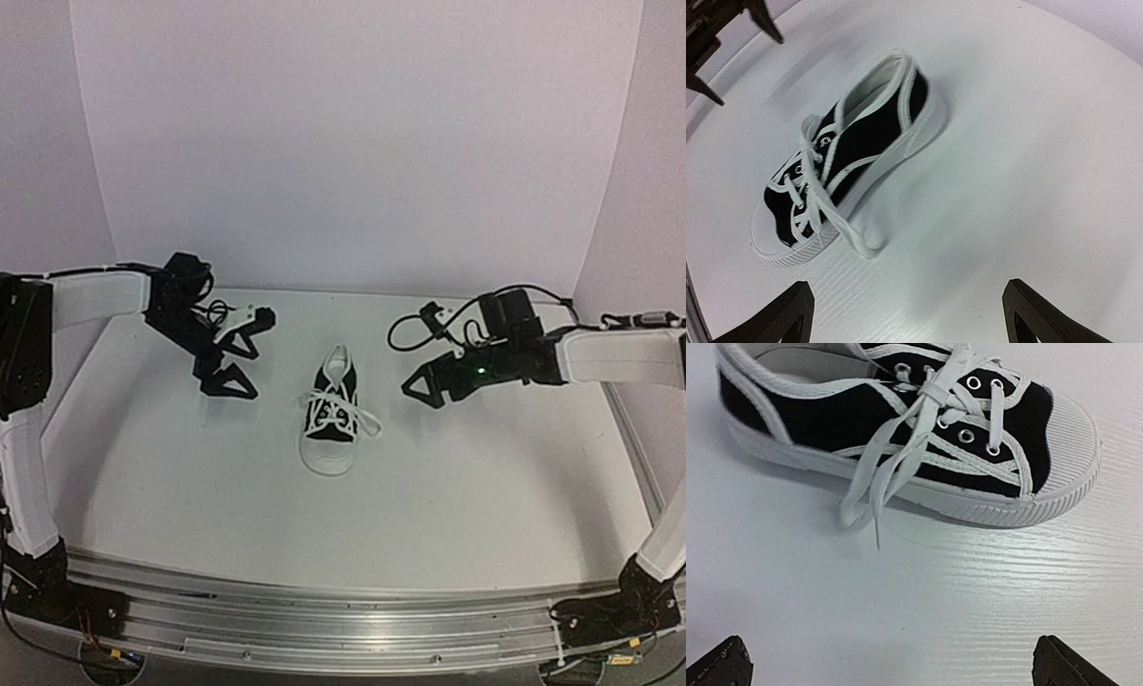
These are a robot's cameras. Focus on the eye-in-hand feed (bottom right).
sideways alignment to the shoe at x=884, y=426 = 0.5 cm to the left.
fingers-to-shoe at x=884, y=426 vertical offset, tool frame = 4.6 cm up.
